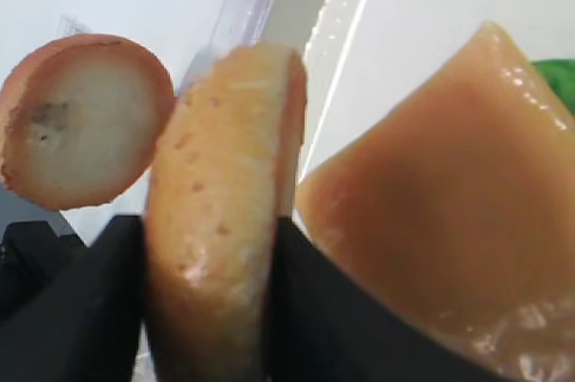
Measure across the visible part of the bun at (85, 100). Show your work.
True size: about 8.9 cm
Edges: (42, 206), (112, 36)
Size in the image = sqrt((112 - 42)^2 + (206 - 36)^2) = 184 px
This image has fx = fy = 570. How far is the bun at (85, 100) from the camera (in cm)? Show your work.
Depth = focal length * true size / size in the image = 570 * 8.9 / 184 = 27.6 cm
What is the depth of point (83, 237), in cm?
39.1
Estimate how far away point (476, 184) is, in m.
0.147
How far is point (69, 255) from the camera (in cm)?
42.8
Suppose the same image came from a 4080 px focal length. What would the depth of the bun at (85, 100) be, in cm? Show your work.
Depth = focal length * true size / size in the image = 4080 * 8.9 / 184 = 197.3 cm
